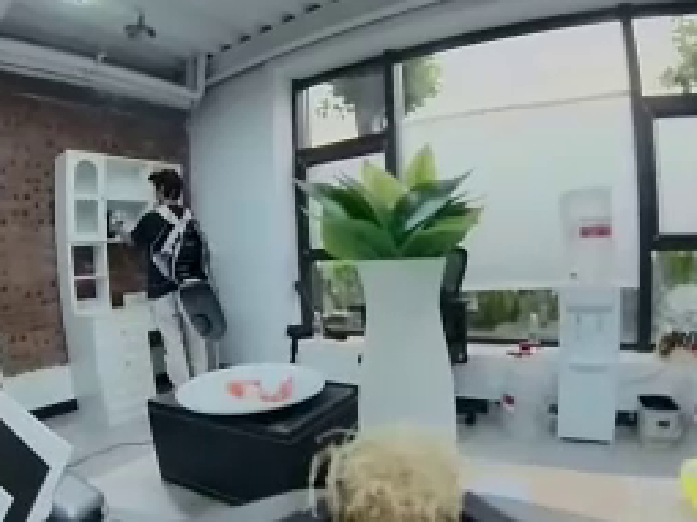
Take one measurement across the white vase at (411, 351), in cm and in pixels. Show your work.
Real size: about 7.5 cm
Opposite edges: (360, 352), (445, 351)
Apparent size = sqrt((445 - 360)^2 + (352 - 351)^2) = 85 px
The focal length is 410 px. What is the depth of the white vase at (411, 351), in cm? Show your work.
Depth = focal length * real size / apparent size = 410 * 7.5 / 85 = 36.2 cm
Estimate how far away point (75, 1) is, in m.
2.074
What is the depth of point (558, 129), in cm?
264.4
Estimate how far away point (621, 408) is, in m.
2.213
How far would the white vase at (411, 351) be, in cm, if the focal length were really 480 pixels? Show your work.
Depth = focal length * real size / apparent size = 480 * 7.5 / 85 = 42.4 cm
